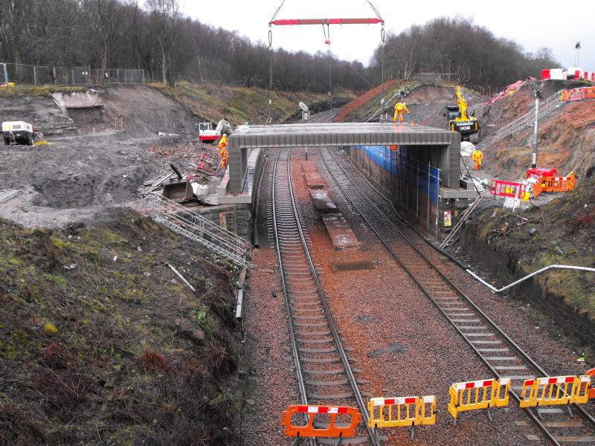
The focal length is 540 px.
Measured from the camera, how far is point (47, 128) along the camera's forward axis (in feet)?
124

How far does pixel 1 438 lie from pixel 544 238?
1685cm

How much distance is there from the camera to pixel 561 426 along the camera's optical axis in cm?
1077

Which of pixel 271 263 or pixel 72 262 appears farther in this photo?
pixel 271 263

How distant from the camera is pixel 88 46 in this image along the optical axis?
58000 millimetres

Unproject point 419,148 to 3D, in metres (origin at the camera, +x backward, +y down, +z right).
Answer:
(-28.45, -3.92, 6.42)

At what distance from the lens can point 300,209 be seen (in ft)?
104

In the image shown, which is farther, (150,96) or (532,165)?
(150,96)

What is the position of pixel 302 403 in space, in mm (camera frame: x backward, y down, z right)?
(-11898, 3959, 106)

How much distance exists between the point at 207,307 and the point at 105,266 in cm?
302

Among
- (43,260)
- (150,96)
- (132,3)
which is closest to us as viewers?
(43,260)

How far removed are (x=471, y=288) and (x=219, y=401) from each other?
1116 centimetres

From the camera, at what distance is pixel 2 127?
31.5m

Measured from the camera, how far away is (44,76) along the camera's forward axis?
46469 millimetres

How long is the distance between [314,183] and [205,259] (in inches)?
782

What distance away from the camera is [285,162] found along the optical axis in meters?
48.8

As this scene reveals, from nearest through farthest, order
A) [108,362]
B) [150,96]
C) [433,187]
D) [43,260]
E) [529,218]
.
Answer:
[108,362]
[43,260]
[529,218]
[433,187]
[150,96]

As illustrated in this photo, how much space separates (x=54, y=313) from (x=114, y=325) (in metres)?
1.35

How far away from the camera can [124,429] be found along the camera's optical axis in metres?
8.59

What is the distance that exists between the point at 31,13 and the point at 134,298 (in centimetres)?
4966

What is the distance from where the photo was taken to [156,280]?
616 inches

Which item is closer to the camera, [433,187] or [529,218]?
[529,218]

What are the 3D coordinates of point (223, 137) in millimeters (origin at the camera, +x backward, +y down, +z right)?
(-33781, -5353, -4612)
